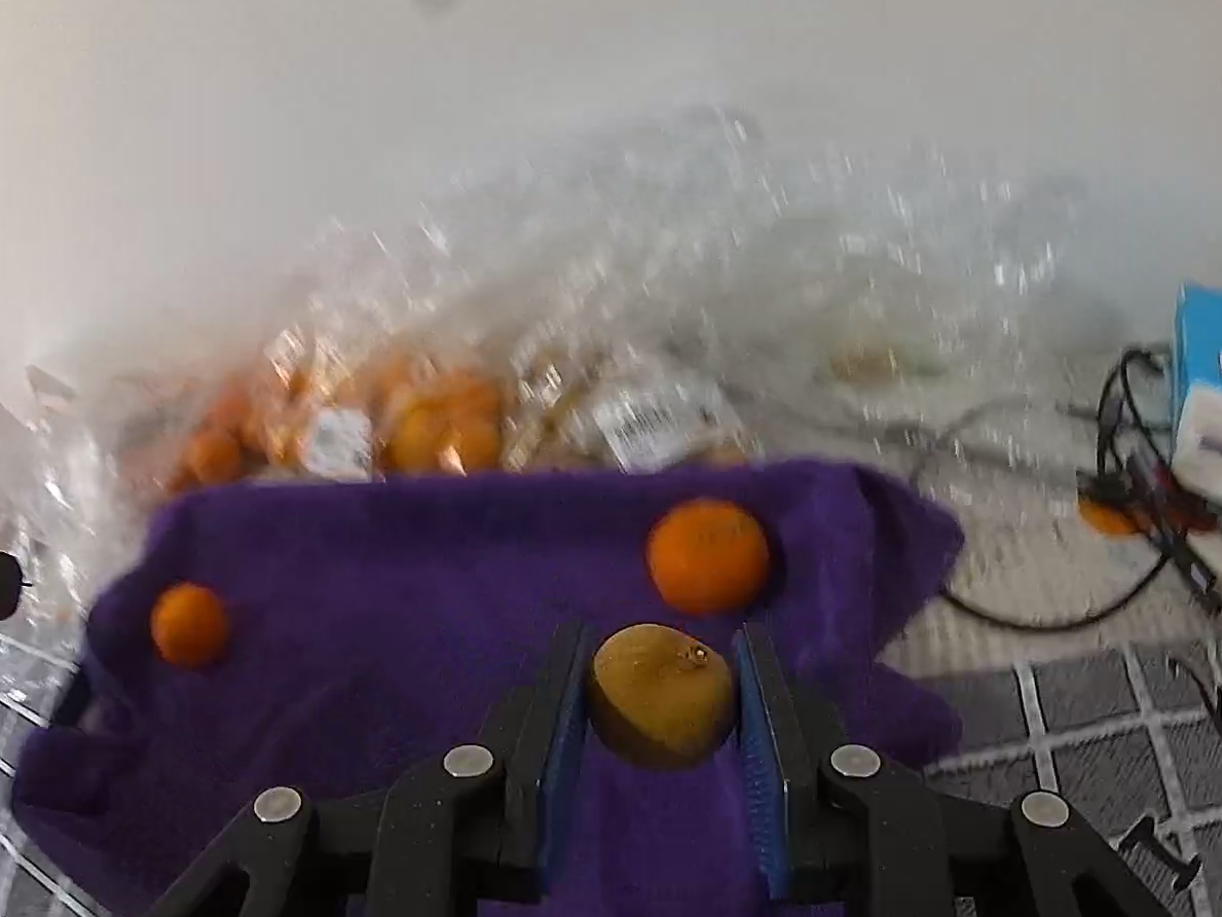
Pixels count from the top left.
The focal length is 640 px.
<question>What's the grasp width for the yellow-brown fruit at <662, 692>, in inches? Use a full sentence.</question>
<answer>The true width of the yellow-brown fruit at <662, 692> is 0.9 in.</answer>
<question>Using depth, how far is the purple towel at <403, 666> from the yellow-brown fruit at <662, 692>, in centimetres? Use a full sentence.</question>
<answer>As the crow flies, the purple towel at <403, 666> to the yellow-brown fruit at <662, 692> is 16.3 cm.</answer>
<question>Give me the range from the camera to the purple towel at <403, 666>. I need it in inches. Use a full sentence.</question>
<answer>The distance from the camera to the purple towel at <403, 666> is 8.6 in.</answer>
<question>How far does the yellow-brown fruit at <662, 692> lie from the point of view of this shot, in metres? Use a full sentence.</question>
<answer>The camera sees the yellow-brown fruit at <662, 692> at a depth of 0.093 m.</answer>
